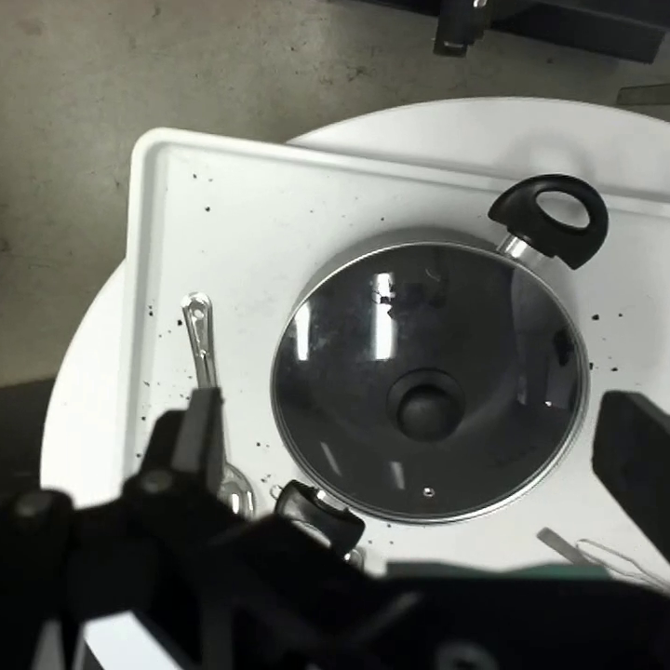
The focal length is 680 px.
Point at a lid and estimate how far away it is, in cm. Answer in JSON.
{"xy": [431, 361], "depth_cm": 54.9}
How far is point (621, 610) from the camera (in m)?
0.09
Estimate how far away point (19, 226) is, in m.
1.69
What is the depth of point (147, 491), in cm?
11.1
